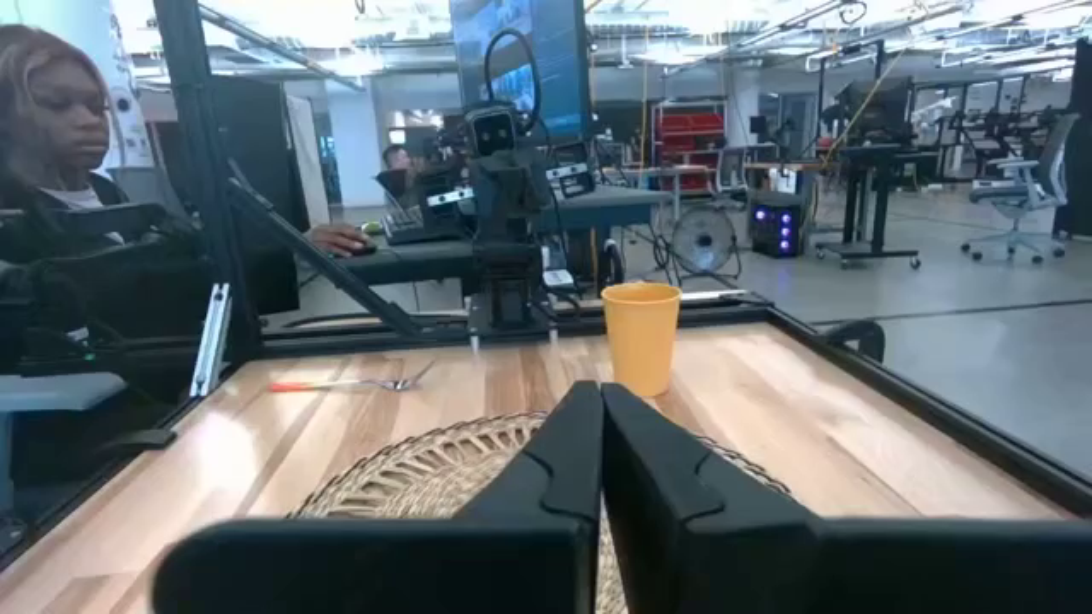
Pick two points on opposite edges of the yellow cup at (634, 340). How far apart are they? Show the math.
Real size ≈ 6.3 cm
Edges: (609, 340), (673, 340)
Size in pixels = 673 - 609 = 64 px
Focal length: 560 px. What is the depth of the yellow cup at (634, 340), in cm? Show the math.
Depth = focal length * real size / size in pixels = 560 * 6.3 / 64 = 55.1 cm
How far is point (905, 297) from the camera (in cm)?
365.6
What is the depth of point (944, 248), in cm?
497.3
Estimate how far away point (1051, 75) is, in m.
4.693
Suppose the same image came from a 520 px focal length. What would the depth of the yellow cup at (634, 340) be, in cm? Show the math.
Depth = focal length * real size / size in pixels = 520 * 6.3 / 64 = 51.2 cm
